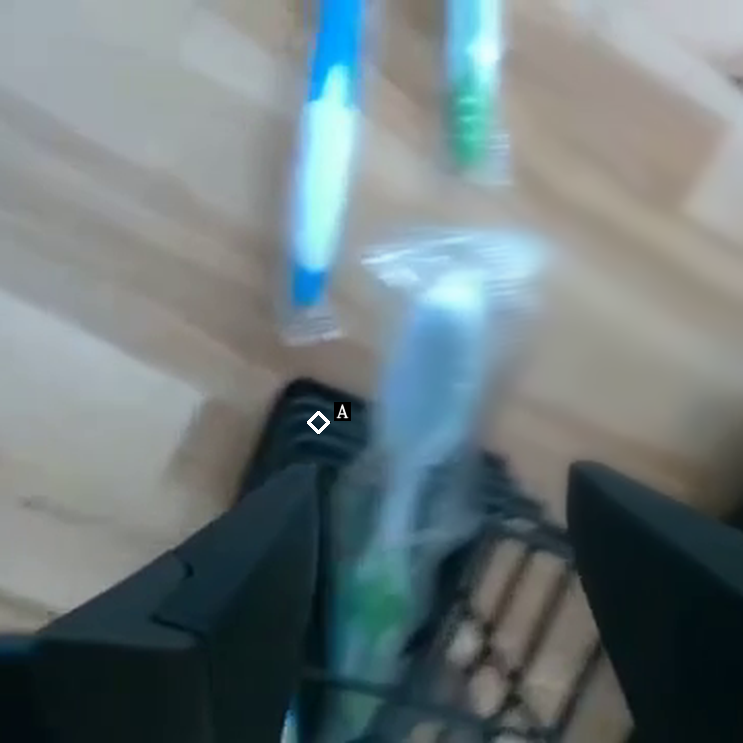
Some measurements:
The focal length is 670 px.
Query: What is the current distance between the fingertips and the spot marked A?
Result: Around 10.8 cm to the spot marked A.
